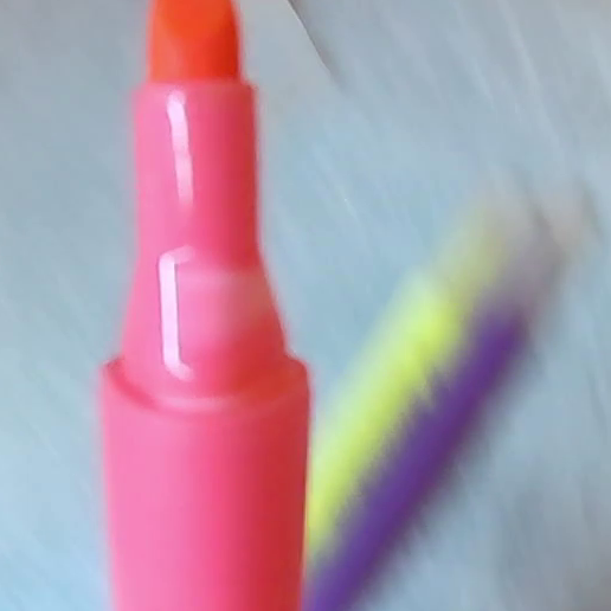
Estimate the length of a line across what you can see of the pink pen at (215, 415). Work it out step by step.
Physical size: about 1.4 cm
Edge pixels: (102, 415), (308, 415)
Apparent size = 308 - 102 = 206 px
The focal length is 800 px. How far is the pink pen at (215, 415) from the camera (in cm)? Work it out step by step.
Depth = focal length * physical size / apparent size = 800 * 1.4 / 206 = 5.4 cm
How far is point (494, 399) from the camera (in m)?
0.181
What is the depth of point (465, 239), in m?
0.202
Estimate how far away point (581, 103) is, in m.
0.203
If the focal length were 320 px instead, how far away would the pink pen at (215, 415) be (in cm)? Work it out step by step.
Depth = focal length * physical size / apparent size = 320 * 1.4 / 206 = 2.2 cm
